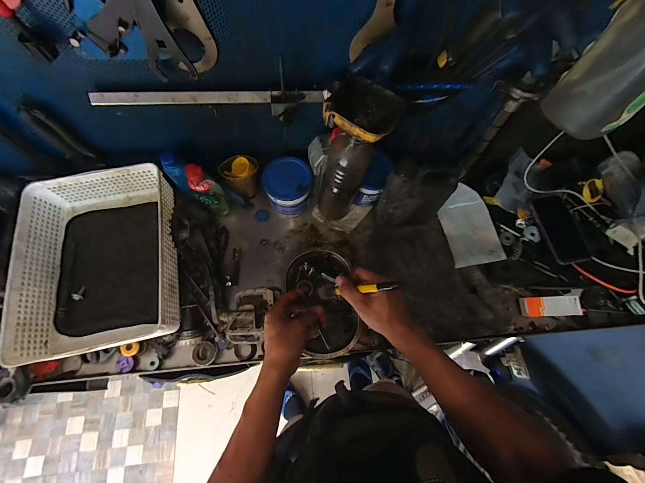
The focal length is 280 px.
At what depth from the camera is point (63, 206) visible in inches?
22.63

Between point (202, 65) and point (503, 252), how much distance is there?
64.2 cm

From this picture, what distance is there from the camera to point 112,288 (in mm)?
539

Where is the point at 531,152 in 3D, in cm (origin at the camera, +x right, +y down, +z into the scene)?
(46.0, -19.7, 61.2)

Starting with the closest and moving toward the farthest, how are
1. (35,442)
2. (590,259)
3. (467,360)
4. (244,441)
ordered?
1. (244,441)
2. (590,259)
3. (467,360)
4. (35,442)

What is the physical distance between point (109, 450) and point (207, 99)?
1491 mm

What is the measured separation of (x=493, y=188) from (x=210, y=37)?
63.9cm

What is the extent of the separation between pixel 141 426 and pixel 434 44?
1643mm

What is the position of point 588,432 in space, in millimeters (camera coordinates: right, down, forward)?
(792, 569, 826)

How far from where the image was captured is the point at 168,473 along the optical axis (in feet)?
3.75

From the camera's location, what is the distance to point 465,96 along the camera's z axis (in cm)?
51.9

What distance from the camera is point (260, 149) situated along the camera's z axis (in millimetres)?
603

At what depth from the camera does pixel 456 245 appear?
2.105 feet

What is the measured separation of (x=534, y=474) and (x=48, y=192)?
34.67 inches

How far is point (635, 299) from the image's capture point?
22.59 inches

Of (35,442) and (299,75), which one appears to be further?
(35,442)

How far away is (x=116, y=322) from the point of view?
20.54 inches

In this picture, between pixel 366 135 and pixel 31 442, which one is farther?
pixel 31 442

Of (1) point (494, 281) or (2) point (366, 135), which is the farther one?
(1) point (494, 281)

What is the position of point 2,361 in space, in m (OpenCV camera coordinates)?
(-0.482, 0.181, 0.418)

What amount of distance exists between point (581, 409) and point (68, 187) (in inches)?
57.12

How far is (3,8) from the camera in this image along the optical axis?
0.31 m

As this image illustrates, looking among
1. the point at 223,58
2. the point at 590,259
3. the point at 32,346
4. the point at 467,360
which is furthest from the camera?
the point at 467,360
